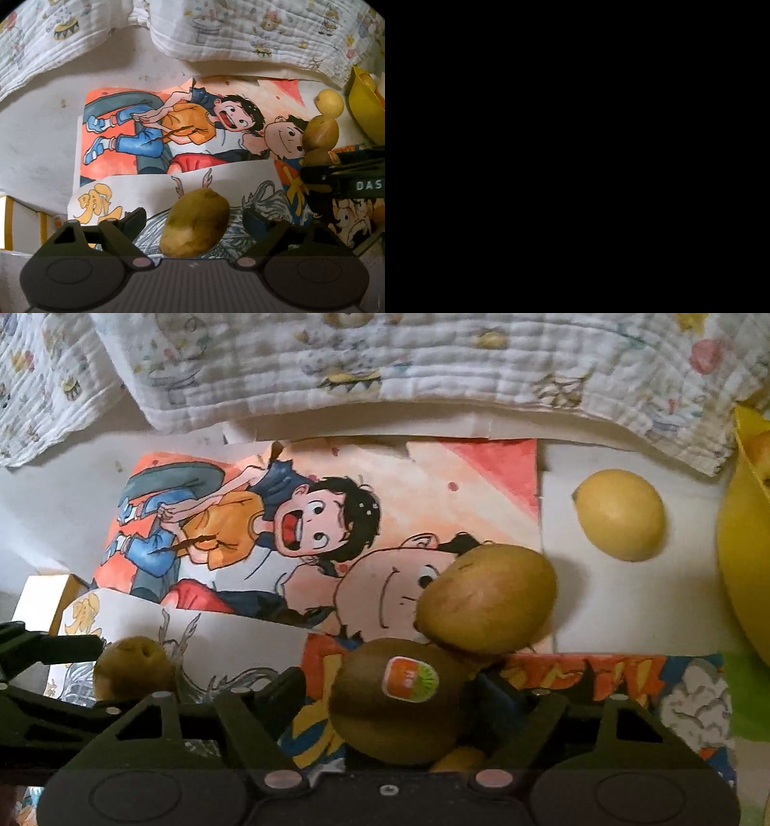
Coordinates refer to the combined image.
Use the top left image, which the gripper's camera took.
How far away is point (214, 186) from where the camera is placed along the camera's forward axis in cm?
18.9

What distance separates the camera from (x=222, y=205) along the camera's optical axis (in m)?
0.141

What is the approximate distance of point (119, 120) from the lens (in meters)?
0.208

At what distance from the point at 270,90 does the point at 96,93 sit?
28.7 centimetres

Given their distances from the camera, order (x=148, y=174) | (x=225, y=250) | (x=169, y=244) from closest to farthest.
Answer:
(x=169, y=244)
(x=225, y=250)
(x=148, y=174)

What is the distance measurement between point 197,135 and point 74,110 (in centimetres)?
22.0

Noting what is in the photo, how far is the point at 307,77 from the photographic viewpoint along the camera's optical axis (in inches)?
10.57

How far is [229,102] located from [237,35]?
0.114 m

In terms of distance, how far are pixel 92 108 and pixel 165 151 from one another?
130mm

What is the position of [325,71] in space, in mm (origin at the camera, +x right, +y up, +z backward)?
(252, 180, -234)

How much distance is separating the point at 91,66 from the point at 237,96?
228 millimetres

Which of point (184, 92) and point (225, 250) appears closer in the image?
point (225, 250)

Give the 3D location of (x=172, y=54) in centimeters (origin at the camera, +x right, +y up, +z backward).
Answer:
(-2.1, 11.1, -15.2)

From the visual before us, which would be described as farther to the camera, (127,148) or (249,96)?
(249,96)

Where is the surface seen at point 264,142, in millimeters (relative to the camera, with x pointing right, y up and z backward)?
(97, 32, -230)

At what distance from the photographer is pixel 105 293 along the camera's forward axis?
39mm

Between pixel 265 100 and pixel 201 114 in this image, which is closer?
pixel 201 114

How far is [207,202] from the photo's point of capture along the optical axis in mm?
138

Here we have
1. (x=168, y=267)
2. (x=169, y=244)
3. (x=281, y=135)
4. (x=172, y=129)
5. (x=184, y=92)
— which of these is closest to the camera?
(x=168, y=267)

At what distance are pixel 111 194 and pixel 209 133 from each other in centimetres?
13.8

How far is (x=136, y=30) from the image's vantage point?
0.547 ft

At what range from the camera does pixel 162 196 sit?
178mm

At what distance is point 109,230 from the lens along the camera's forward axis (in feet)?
0.273
